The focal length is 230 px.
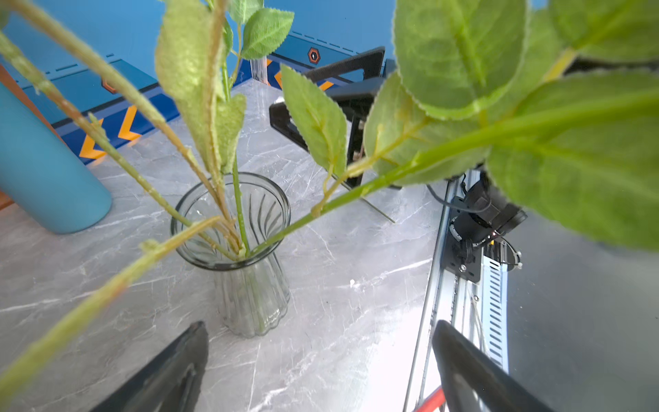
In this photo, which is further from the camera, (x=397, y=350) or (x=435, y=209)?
(x=435, y=209)

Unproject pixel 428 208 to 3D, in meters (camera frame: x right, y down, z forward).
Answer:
(0.250, 0.014, 0.535)

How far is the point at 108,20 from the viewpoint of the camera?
45.9 centimetres

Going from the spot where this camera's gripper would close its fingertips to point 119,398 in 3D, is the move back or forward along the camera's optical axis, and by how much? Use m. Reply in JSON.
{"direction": "back", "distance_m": 0.039}

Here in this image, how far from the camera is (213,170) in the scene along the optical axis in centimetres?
10.9

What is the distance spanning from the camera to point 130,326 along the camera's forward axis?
1.065ft

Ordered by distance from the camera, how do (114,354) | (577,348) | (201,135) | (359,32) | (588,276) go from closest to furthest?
(201,135), (114,354), (577,348), (588,276), (359,32)

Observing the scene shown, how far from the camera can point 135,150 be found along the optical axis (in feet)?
1.759

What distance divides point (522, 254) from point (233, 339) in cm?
57.5

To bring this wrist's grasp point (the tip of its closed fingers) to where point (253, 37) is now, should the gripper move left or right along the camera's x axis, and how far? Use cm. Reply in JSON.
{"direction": "left", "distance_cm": 5.5}

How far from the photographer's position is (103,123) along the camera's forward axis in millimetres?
517

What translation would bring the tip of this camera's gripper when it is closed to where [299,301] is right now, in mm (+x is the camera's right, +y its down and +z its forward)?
(-35, 100, 278)

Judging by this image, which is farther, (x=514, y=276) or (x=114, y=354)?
(x=514, y=276)

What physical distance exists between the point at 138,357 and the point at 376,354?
324 millimetres

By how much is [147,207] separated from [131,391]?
0.485m

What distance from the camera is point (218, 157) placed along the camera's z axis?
4.13 inches

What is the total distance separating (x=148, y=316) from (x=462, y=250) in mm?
551

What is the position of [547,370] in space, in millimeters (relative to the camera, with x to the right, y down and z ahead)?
(349, 243, 356)

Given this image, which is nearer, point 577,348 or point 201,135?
point 201,135

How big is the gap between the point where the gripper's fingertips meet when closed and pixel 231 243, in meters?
0.111

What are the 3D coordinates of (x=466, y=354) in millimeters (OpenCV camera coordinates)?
(49, 48, 78)

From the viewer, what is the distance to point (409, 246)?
46.5cm

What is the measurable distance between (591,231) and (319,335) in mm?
352

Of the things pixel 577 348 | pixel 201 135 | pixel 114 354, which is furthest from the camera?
pixel 577 348

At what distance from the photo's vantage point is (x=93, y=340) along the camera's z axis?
310mm

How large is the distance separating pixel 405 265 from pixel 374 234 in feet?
0.260

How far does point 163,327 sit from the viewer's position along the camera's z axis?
12.93 inches
